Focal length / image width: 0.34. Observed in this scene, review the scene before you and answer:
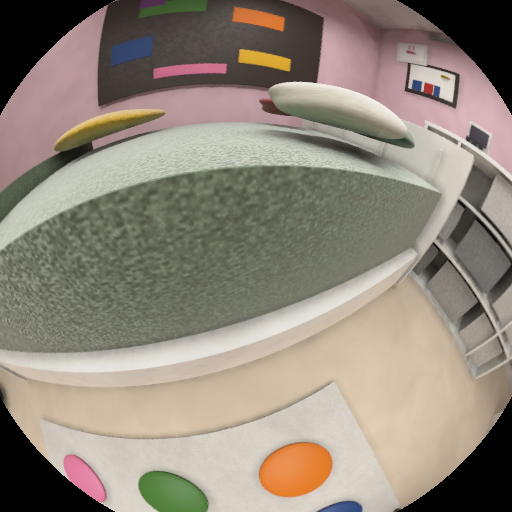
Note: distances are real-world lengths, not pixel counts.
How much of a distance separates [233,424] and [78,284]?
2.127 feet

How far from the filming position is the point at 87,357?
10.23 inches

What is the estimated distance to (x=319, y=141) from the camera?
0.450 metres

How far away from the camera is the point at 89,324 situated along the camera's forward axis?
0.212m

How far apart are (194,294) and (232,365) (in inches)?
15.79

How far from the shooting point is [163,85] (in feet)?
2.566

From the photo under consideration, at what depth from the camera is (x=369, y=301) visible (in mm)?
765

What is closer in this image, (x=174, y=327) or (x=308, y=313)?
(x=174, y=327)

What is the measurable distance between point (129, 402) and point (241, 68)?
227.0 centimetres

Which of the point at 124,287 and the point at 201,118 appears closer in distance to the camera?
the point at 124,287

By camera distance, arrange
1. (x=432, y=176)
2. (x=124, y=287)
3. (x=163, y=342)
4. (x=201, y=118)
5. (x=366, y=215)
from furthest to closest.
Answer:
(x=201, y=118) → (x=432, y=176) → (x=163, y=342) → (x=366, y=215) → (x=124, y=287)

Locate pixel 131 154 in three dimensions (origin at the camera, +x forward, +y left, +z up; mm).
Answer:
(240, 240, 196)

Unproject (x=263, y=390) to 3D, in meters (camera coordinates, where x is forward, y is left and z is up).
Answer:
(0.531, -0.028, -0.508)

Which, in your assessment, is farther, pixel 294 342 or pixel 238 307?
pixel 294 342

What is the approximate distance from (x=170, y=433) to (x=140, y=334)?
1.618 feet

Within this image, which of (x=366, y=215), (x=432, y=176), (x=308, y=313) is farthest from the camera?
(x=432, y=176)

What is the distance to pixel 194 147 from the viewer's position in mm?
232

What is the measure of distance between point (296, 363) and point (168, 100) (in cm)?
196.8

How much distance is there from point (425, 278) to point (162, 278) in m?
1.683

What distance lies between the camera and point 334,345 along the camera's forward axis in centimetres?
66.9

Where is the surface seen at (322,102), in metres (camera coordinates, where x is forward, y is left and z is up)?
(0.236, -0.131, 0.303)

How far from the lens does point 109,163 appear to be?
21.0 cm

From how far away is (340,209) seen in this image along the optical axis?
10.15 inches
